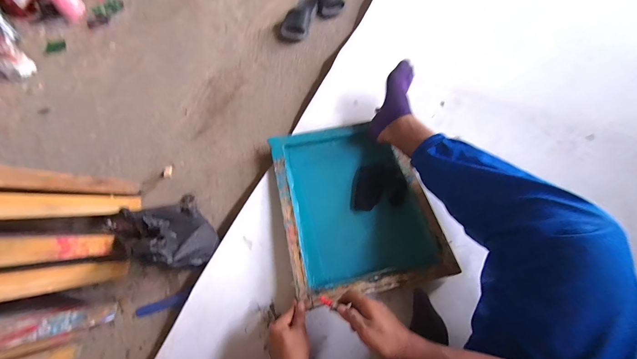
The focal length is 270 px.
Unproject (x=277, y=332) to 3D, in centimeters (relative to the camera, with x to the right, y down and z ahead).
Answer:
(-7.3, 27.3, 47.8)

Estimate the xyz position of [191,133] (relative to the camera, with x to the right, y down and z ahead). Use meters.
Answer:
(-0.406, -0.147, 0.859)

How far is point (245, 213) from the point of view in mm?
693

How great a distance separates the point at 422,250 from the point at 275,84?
713 mm

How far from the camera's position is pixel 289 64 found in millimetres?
975

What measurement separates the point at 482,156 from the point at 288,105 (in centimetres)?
59.7

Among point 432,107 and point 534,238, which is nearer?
point 534,238

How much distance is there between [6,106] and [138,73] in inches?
16.84

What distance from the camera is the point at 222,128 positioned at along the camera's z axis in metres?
0.862

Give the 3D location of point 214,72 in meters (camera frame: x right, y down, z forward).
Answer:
(-0.386, -0.395, 0.992)

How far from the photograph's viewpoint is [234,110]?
0.899m

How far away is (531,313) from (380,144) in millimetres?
466

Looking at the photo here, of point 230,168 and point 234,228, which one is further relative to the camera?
point 230,168

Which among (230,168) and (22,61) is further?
(22,61)

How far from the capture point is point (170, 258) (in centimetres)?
50.4

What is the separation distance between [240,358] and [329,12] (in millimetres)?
1204

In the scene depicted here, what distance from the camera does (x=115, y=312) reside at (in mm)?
607

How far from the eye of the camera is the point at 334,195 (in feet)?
2.337

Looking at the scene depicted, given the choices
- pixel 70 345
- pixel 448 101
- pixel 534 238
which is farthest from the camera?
pixel 448 101

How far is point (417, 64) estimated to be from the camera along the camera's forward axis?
2.759 feet

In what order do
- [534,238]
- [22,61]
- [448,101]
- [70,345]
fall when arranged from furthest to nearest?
[22,61], [448,101], [70,345], [534,238]

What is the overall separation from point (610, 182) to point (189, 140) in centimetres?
121.3

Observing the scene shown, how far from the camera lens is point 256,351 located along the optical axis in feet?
1.823
